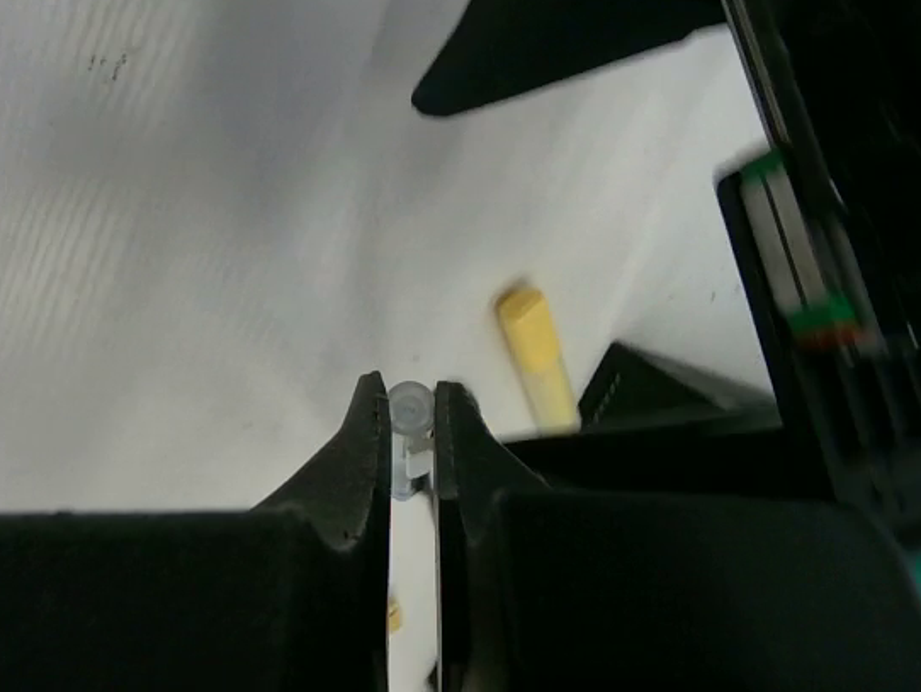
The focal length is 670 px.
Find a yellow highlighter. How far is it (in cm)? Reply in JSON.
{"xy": [524, 313], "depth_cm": 30.3}
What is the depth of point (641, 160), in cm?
32.9
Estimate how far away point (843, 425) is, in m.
0.096
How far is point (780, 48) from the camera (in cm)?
9.7
